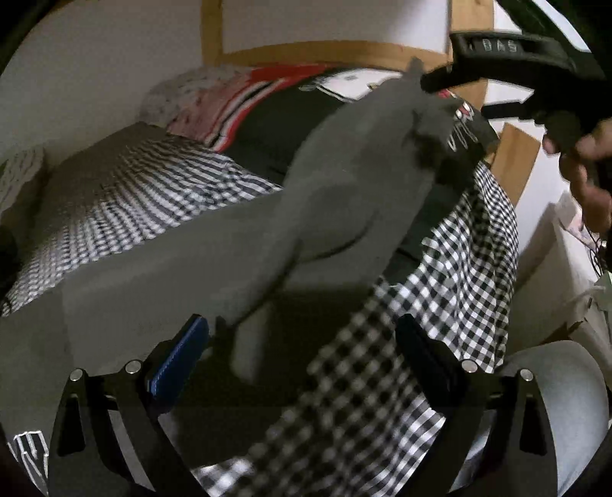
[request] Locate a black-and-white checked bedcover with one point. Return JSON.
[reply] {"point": [459, 268]}
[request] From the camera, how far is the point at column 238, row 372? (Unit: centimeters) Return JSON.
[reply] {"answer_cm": 13.2}
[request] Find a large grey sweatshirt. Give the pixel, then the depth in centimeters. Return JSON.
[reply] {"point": [161, 291], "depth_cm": 15.8}
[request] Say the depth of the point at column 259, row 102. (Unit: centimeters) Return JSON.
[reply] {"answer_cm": 36.6}
